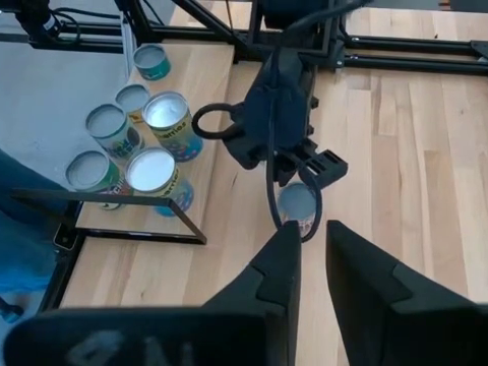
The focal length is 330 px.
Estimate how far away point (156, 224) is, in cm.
51.2
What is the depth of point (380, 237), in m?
0.53
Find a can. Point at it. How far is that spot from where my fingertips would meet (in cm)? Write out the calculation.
Where the fingertips would meet: pixel (310, 237), depth ≈ 10.9 cm
Can: pixel (168, 116), depth ≈ 48.3 cm
Forward = object depth − fingertip depth = 48.3 − 10.9 = 37.4 cm
Right of the fingertips ≈ -17.3 cm
Down from the fingertips ≈ -11.4 cm
Straight-line distance = √(forward² + right² + down²) = √(37.4² + (-17.3)² + (-11.4)²) = 42.8 cm
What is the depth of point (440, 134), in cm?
61.3
